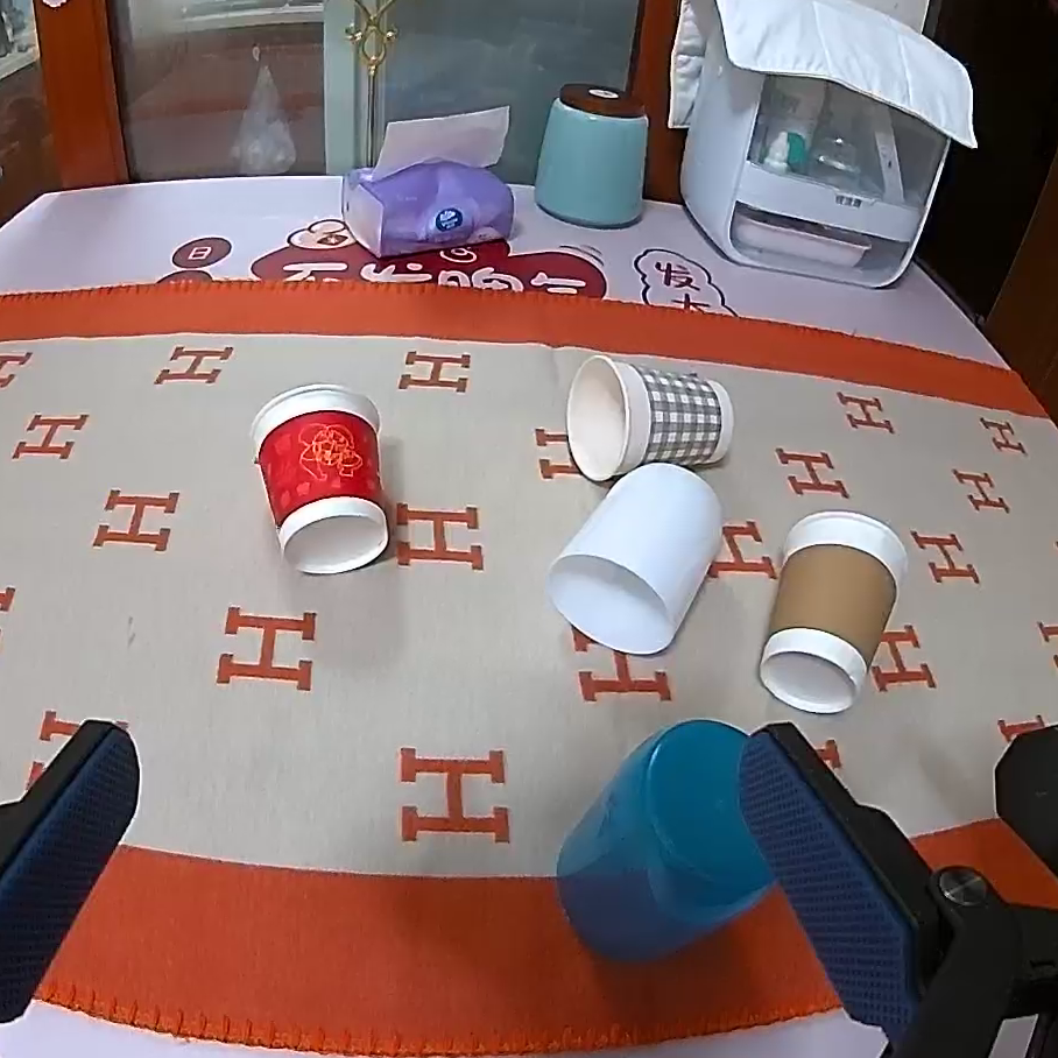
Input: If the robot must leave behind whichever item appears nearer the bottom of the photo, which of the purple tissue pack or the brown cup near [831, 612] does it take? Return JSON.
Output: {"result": "the purple tissue pack"}
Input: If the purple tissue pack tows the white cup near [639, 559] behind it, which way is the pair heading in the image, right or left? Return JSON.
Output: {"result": "left"}
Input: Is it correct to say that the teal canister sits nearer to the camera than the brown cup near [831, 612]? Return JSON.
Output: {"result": "no"}
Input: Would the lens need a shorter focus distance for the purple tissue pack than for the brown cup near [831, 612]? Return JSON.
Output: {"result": "no"}
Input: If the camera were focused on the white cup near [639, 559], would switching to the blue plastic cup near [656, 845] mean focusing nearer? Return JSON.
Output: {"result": "yes"}
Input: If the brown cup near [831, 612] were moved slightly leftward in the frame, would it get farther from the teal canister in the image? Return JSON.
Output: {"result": "no"}
